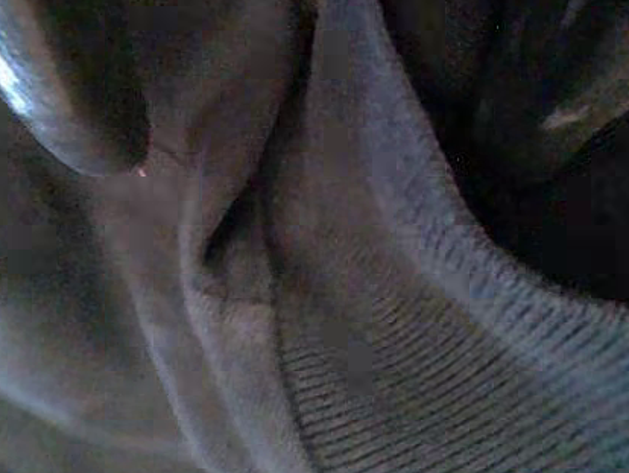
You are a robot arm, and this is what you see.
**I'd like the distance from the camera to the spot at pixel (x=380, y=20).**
7.7 cm from the camera.

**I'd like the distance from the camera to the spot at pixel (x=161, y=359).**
10.7 cm from the camera.

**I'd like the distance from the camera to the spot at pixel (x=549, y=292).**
6.8 cm from the camera.

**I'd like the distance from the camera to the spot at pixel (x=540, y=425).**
7.1 cm from the camera.

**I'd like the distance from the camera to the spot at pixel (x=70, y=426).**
12.6 cm from the camera.

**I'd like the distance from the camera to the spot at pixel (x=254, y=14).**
10.0 cm from the camera.

